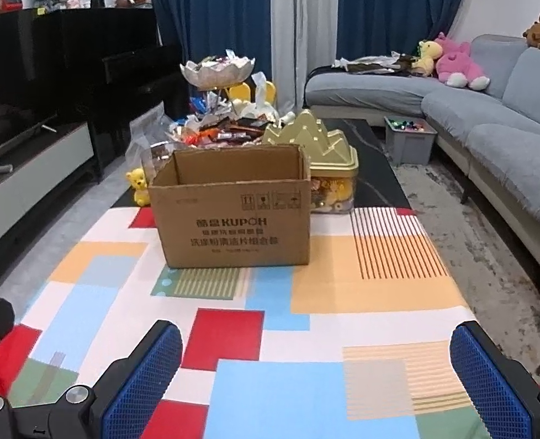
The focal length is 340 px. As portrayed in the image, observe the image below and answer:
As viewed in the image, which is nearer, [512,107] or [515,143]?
[515,143]

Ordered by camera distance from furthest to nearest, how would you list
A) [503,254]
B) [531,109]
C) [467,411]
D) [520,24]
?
1. [520,24]
2. [531,109]
3. [503,254]
4. [467,411]

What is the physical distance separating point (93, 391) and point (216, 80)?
2.674 ft

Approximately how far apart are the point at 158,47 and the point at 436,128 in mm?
2033

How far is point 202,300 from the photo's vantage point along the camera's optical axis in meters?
0.484

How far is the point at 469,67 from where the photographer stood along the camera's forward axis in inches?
78.03

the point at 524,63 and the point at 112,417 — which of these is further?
the point at 524,63

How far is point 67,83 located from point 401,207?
1.980m

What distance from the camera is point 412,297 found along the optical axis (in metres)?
0.455

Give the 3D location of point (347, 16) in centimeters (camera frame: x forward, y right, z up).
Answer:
(242.2, 59.1, 169.8)

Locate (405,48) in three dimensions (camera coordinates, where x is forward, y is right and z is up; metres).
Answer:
(2.489, 1.116, 1.478)

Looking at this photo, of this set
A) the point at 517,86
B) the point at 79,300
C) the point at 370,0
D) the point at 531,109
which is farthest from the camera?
the point at 370,0

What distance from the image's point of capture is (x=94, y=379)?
0.362 metres

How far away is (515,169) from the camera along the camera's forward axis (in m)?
0.902

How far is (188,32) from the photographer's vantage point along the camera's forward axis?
2561mm

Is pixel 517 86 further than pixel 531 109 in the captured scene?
Yes

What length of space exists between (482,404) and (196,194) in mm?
440

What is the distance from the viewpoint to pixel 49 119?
5.501 ft

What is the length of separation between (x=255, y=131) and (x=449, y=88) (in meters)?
1.847

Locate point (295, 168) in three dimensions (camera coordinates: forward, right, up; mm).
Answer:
(603, 44, 91)

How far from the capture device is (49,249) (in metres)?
1.356

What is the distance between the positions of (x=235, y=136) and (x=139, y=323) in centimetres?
46.6

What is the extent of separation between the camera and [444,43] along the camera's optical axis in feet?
7.384
